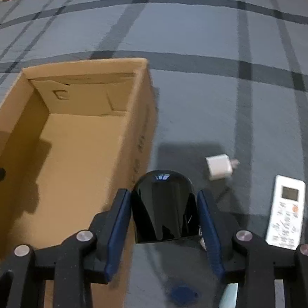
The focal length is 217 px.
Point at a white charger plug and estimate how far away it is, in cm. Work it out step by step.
Position in the image: (218, 166)
Edges: (221, 154), (225, 178)
Apparent size = √((225 - 221)² + (178 - 154)²) = 24 px
Real size ≈ 3.3 cm
Depth = focal length · real size / apparent size = 217 · 3.3 / 24 = 29.8 cm
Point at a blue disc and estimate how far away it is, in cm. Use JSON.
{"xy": [182, 294], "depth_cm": 20.9}
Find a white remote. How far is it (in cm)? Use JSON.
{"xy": [286, 211], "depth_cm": 23.9}
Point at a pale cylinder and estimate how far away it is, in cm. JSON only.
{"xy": [228, 299], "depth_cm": 19.2}
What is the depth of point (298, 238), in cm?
21.6
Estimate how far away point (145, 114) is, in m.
0.267
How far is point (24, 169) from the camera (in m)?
0.309
